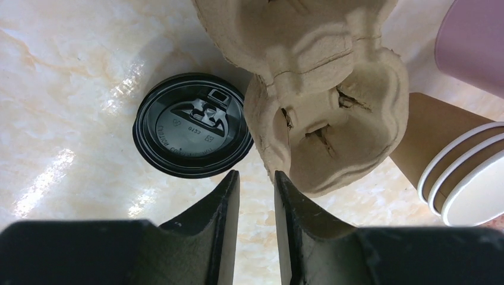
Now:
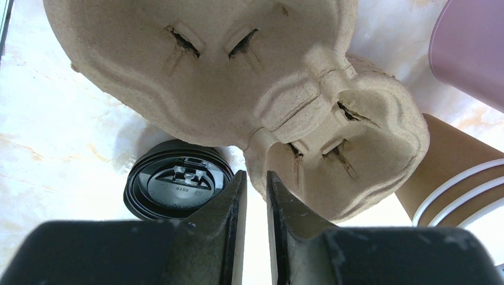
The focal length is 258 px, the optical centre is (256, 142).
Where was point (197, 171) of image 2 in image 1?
[217, 110]
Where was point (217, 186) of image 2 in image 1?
[229, 134]
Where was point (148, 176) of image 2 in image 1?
[163, 106]
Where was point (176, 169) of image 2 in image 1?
[196, 103]
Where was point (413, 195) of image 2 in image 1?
[422, 154]
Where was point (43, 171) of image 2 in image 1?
[31, 81]
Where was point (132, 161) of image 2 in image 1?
[146, 88]
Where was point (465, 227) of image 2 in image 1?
[479, 171]
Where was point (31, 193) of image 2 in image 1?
[5, 109]
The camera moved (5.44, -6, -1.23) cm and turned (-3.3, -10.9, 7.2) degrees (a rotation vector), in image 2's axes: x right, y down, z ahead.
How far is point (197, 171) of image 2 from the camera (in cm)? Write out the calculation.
Match in image 1: (217, 110)
Lens distortion: small
Corrected for the turn = (217, 110) rotated by (3.3, 10.9, -7.2) degrees = (262, 97)
Shift in y = 97 - 171 = -74 px
Pixels from centre = 97 - 142 = -45 px
Depth = (focal length * move down - pixels from centre * move ahead) / shift = (258 * (-6) - (-45) * (-1.23)) / (-74) = (-1548 - 55.35) / (-74) = -1603.35 / (-74) = 21.7 cm
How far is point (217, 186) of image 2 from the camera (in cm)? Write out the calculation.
Match in image 1: (229, 134)
Lens distortion: small
Corrected for the turn = (229, 134) rotated by (3.3, 10.9, -7.2) degrees = (276, 119)
Shift in y = 119 - 186 = -67 px
Pixels from centre = 119 - 142 = -23 px
Depth = (focal length * move down - pixels from centre * move ahead) / shift = (258 * (-6) - (-23) * (-1.23)) / (-67) = (-1548 - 28.29) / (-67) = -1576.29 / (-67) = 23.5 cm
